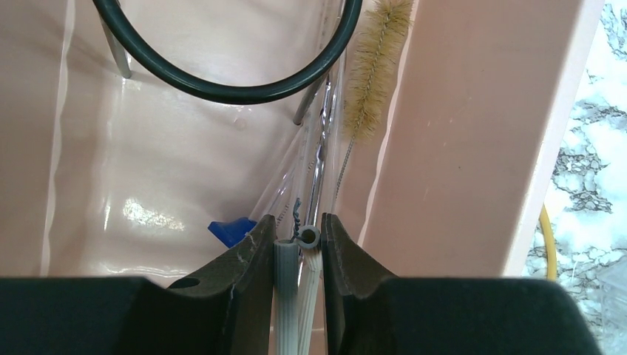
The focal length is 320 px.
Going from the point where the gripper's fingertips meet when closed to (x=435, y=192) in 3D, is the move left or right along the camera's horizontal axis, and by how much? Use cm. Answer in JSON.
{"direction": "right", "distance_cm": 6.7}

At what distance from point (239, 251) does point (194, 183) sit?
137mm

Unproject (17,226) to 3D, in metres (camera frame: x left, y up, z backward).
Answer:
(0.136, -0.021, -0.144)

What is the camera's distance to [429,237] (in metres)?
0.160

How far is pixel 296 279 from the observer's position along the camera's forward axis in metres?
0.129

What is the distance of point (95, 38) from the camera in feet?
0.576

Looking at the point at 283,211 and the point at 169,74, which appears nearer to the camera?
the point at 169,74

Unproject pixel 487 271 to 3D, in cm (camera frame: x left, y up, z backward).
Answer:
(-6.8, -3.6, -12.7)

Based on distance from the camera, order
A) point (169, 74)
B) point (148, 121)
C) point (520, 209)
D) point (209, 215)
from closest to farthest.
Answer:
1. point (169, 74)
2. point (520, 209)
3. point (148, 121)
4. point (209, 215)

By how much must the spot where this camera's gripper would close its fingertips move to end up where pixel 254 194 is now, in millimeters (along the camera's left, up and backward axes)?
(38, 10, -84)

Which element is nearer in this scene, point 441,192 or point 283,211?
point 441,192

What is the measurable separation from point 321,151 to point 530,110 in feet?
0.426

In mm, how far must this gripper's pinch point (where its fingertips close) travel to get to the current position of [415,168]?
73

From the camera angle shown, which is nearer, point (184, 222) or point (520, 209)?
point (520, 209)

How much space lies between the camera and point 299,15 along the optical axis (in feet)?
0.720

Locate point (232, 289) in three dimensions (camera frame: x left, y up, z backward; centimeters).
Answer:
(1.7, -2.3, -6.6)

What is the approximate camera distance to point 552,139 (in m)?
0.116

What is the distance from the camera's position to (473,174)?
0.140 metres

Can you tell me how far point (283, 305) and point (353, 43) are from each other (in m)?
0.164

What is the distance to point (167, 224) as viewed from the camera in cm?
21.9

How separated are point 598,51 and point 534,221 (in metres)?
0.295

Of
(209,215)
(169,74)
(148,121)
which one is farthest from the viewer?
(209,215)

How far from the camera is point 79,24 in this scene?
0.161m

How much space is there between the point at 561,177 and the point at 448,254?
0.256 m

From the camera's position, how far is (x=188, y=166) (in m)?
0.217

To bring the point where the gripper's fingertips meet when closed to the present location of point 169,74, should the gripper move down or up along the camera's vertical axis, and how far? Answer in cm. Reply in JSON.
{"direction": "up", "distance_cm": 5.0}

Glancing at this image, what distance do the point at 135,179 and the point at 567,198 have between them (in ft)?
1.297
